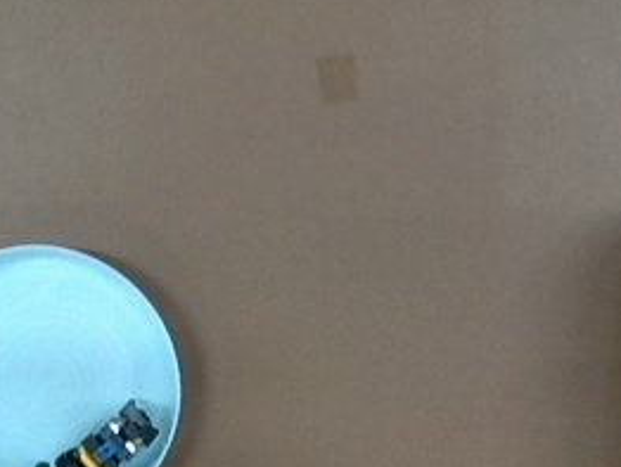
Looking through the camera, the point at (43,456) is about 24.1 in away.
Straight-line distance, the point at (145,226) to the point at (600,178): 11.5 in.
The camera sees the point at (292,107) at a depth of 23.3 in.
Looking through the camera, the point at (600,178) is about 22.7 in away.
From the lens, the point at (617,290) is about 22.7 in away.
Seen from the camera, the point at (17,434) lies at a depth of 24.1 in.
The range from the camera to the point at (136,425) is 22.9 in.
